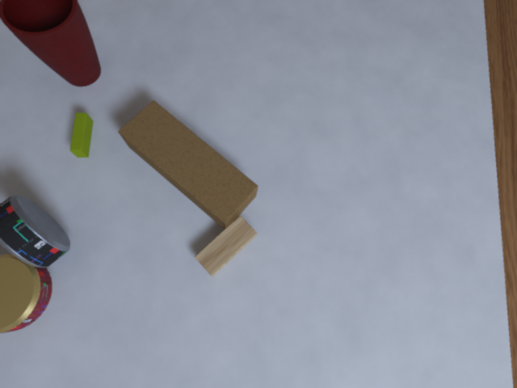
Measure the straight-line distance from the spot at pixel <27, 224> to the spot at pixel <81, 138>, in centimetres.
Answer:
14.0 cm
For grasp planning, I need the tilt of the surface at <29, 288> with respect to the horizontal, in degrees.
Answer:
1 degree
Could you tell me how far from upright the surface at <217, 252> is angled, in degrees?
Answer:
90 degrees
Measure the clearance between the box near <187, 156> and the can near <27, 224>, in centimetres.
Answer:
12.9 cm
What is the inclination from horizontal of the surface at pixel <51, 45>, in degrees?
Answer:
86 degrees
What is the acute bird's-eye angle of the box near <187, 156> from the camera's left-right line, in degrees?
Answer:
40 degrees
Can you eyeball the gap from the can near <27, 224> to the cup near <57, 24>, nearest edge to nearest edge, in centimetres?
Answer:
17.1 cm
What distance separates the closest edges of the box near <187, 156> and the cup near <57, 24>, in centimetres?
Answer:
10.3 cm
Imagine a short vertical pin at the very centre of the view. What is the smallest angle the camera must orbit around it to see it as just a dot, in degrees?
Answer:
17 degrees
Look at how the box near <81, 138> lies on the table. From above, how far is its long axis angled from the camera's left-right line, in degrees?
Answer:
88 degrees
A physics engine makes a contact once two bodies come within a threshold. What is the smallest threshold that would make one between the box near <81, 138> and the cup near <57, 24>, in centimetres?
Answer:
5.1 cm
